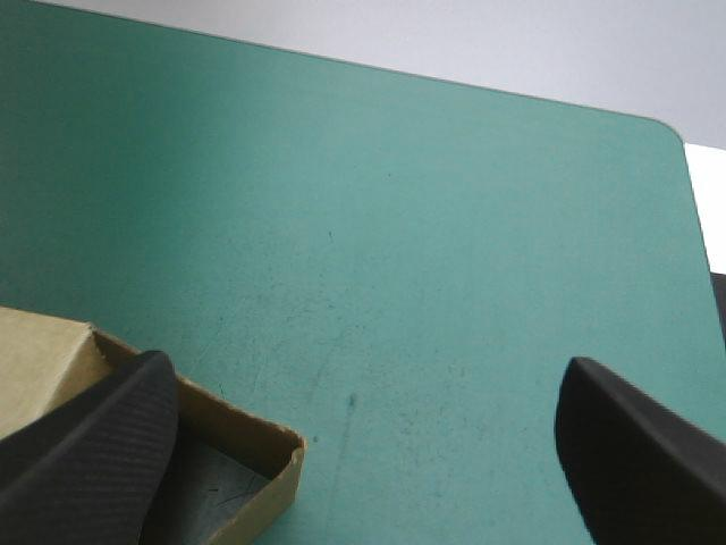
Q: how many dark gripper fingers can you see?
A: two
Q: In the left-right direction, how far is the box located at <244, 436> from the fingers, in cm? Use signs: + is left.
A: +7.3
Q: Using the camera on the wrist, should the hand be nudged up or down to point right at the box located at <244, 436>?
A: down
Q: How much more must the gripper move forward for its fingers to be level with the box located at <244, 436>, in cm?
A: 17.4
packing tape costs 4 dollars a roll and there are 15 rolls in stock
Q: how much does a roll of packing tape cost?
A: 4 dollars
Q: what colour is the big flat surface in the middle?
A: green
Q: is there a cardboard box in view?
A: yes, there's an open one at the lower left.
